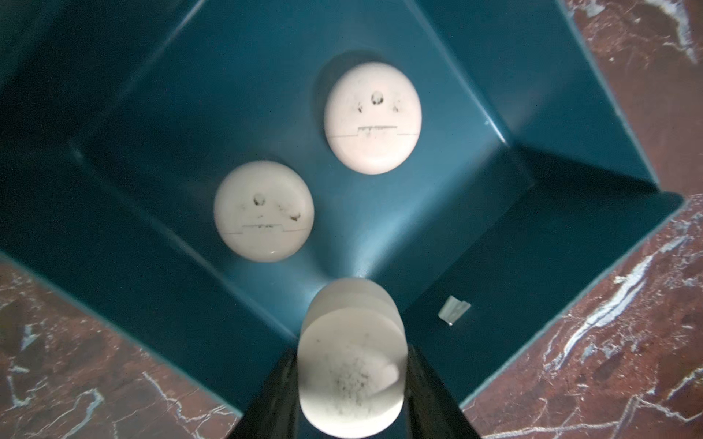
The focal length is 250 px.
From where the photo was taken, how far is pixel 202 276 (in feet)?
0.447

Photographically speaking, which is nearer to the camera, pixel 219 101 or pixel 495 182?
pixel 219 101

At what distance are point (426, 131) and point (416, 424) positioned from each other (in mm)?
129

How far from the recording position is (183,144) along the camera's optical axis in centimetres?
12.9

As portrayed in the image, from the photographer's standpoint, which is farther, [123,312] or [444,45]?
[444,45]

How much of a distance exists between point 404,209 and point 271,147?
0.085 metres

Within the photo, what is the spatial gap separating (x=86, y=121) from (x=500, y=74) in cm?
20.1

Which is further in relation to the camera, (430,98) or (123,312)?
(430,98)

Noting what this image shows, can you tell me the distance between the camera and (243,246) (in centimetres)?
12.2

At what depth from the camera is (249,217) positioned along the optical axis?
11.9 cm

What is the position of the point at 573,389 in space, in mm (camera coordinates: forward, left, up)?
(194, -176, -127)

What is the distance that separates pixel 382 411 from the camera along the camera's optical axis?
9.0cm

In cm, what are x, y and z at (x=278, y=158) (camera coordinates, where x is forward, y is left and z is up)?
(13.6, 4.0, 3.1)

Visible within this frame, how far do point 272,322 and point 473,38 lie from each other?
0.596 feet

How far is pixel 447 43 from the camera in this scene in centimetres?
13.2

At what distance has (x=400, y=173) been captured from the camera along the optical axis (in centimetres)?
14.6

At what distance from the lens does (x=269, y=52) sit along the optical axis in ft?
0.414
